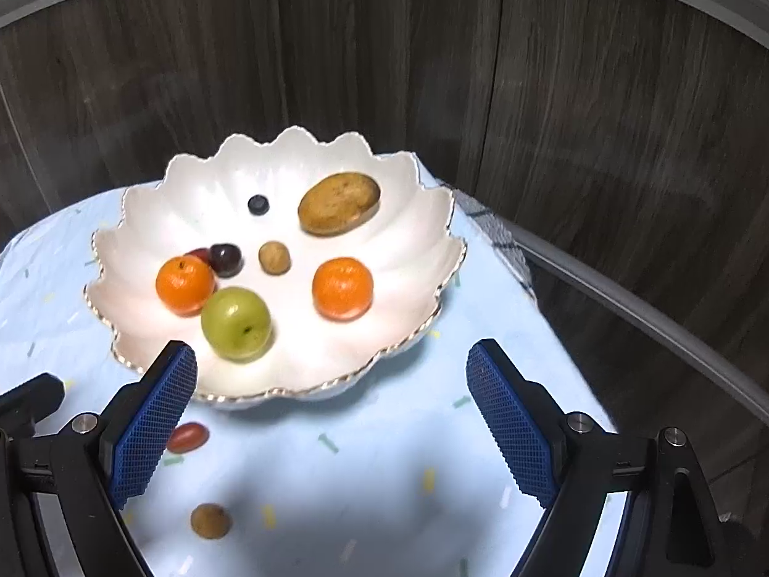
Query: the tan round fruit seen at [275, 259] vs the white scalloped bowl seen at [316, 357], which is further away
Result: the tan round fruit
Query: Which sits in front relative to the camera, the light blue cloth seen at [409, 521] or the green apple seen at [234, 315]?
Result: the light blue cloth
Query: Does the green apple seen at [234, 315] measure wider than 10 centimeters across? Reply YES or NO.
Result: NO
Query: how far away is the tan round fruit seen at [275, 259] from the light blue cloth seen at [409, 521]
Result: 21.7 centimeters
